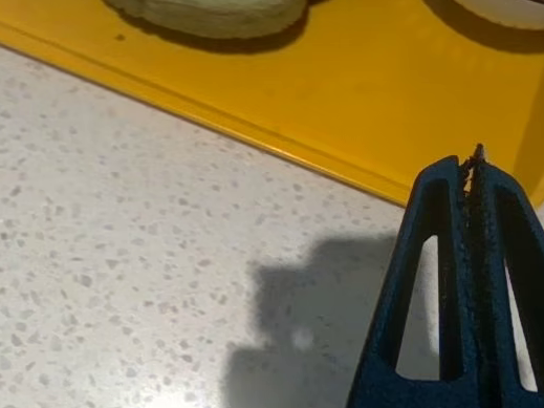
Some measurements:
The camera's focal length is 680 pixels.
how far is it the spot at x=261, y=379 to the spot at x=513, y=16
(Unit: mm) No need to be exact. 177 millimetres
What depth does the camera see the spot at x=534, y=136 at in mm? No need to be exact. 281 millimetres
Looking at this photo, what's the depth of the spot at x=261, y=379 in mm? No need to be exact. 269 millimetres
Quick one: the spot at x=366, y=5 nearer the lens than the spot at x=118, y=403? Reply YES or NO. NO
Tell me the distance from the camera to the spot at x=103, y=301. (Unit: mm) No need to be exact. 277 millimetres
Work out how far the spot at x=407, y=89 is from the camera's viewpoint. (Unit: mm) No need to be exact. 297 millimetres
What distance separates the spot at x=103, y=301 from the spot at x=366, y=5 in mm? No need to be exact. 170 millimetres
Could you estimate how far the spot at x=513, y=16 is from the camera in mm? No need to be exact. 263 millimetres
